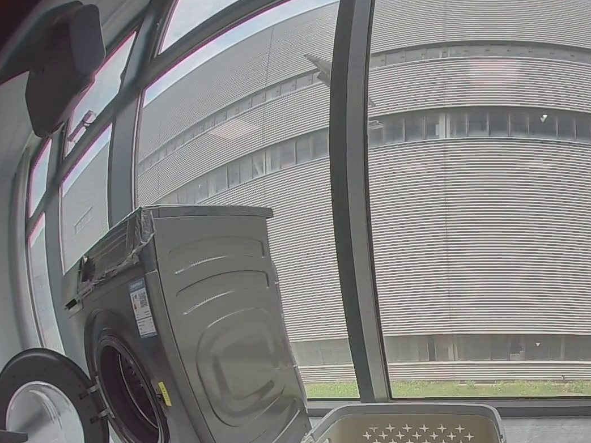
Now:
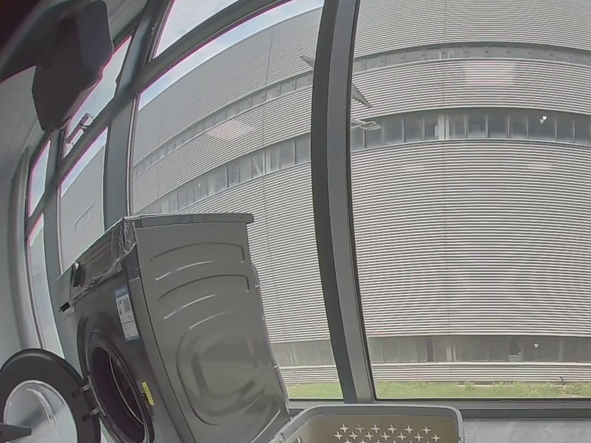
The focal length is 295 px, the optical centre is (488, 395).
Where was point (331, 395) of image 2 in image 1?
[346, 395]
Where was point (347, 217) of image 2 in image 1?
[365, 214]
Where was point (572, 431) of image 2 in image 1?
[589, 429]
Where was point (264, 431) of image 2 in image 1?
[284, 432]
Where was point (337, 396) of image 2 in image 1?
[354, 395]
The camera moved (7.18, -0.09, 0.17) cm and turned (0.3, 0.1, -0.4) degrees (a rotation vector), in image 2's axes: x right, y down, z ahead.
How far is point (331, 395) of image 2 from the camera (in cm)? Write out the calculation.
In image 1: (346, 395)
Lens distortion: too large to triangulate
Depth ≈ 127.9 cm
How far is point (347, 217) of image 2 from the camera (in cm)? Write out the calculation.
In image 1: (365, 214)
Lens distortion: too large to triangulate
Depth ≈ 91.7 cm
